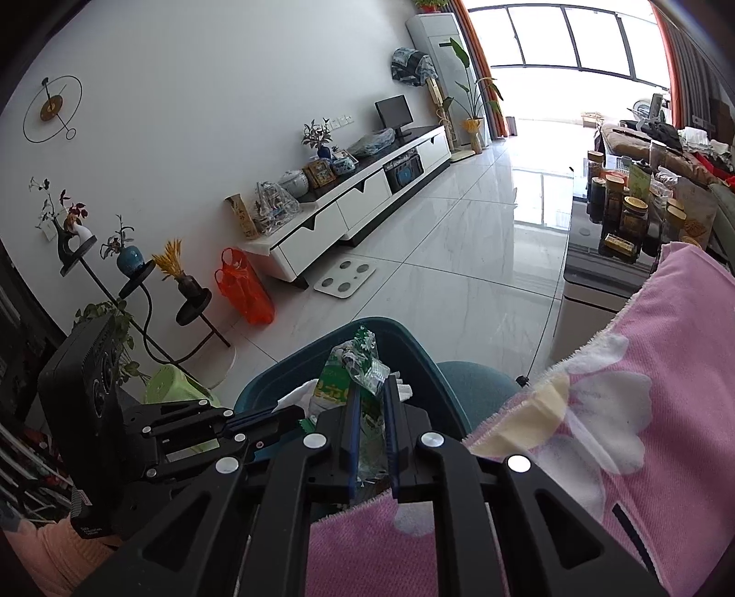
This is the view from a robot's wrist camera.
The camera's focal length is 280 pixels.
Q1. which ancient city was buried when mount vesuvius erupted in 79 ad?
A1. pompeii

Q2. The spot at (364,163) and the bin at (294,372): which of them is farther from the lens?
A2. spot at (364,163)

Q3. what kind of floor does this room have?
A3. shiny pale tiles

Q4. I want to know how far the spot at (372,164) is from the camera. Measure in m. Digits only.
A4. 1.59

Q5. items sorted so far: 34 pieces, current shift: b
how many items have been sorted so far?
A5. 34 pieces

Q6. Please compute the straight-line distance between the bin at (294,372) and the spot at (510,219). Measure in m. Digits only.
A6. 1.59

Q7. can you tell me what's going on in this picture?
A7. a black gripper is holding a crinkly green and clear wrapper over a dark bin in a bright living room, with a pink flowered cloth to the right.

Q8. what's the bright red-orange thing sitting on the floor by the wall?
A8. a plastic bag

